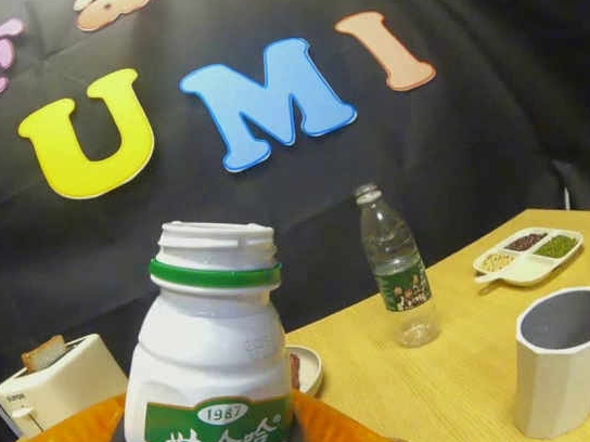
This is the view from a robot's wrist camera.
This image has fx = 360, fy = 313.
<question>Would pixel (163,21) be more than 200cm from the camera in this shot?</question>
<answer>No.</answer>
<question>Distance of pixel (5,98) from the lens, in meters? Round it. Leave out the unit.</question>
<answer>0.63</answer>
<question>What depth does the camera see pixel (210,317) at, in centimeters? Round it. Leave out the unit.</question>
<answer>9</answer>
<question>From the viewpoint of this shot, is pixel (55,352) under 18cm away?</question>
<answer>No.</answer>
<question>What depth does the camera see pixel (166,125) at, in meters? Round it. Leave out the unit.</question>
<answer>0.71</answer>
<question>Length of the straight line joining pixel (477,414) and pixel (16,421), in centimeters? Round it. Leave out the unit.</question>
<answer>51</answer>
